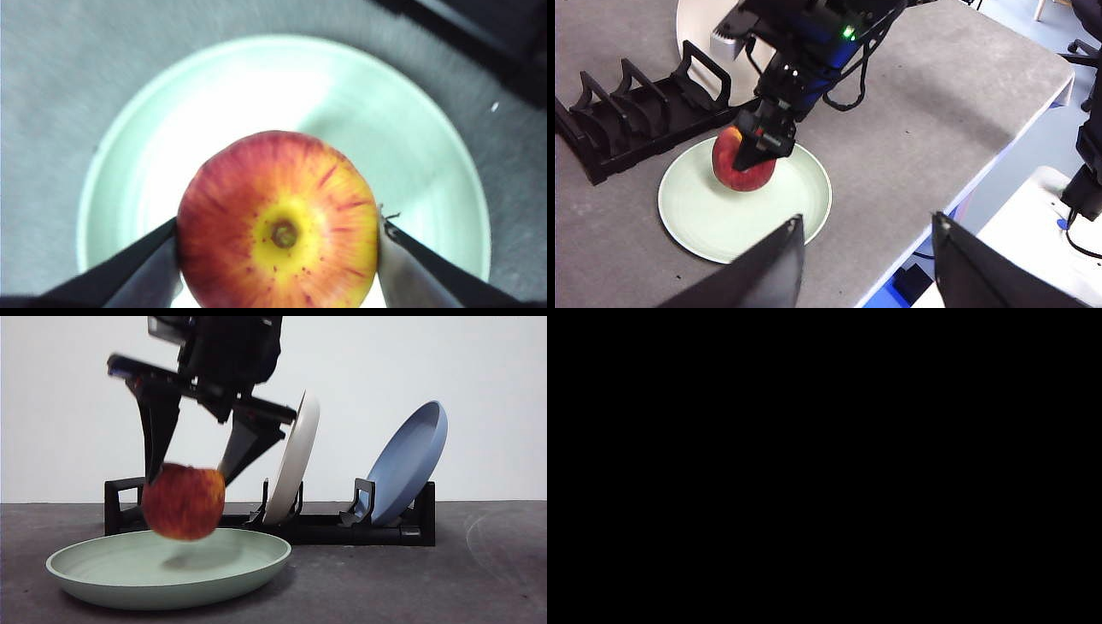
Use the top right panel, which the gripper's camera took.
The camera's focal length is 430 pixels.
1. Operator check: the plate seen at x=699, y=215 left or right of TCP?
In the photo, the plate seen at x=699, y=215 is found to the left of the gripper.
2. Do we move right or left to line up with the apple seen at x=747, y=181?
In the photo, the apple seen at x=747, y=181 is found to the left of the gripper.
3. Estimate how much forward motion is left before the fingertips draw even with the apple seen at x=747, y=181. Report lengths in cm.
Along the gripper's pointing direction, the apple seen at x=747, y=181 lies ahead of the fingertips by 33.1 cm.
